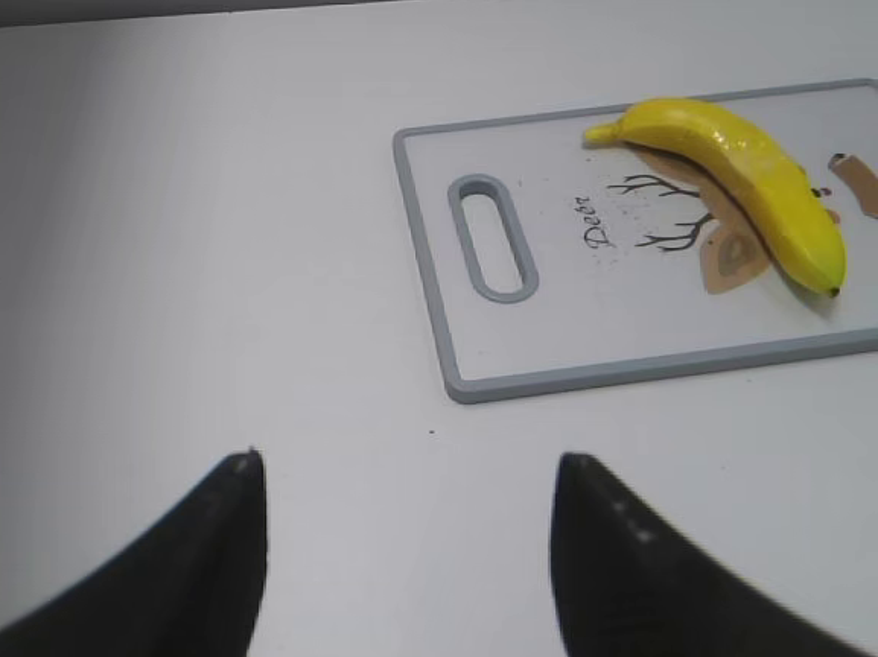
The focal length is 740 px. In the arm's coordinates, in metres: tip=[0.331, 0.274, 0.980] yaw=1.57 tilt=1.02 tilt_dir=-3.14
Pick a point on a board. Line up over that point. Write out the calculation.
Board: at (435, 256)
Going straight down, the gripper lands: below the image
Offset right in the image ≈ 0.020 m
Offset up in the image ≈ 0.260 m
Image right, in the arm's axes = (cos(yaw), sin(yaw)) = (cos(1.57), sin(1.57)) = (0.001, 1.000)
Image up, in the arm's axes = (-sin(yaw), cos(yaw)) = (-1.000, 0.001)
Move = offset right · image right + offset up · image up = 0.020 · (0.001, 1.000) + 0.260 · (-1.000, 0.001) = (-0.260, 0.020) m
Target = tip + move = (0.331, 0.274) + (-0.260, 0.020) = (0.071, 0.294) m
Length of the move = √((-0.260)² + 0.020²) = 0.261 m
Already lined up (within 0.02 m)? 0.261 ≥ 0.02, so no
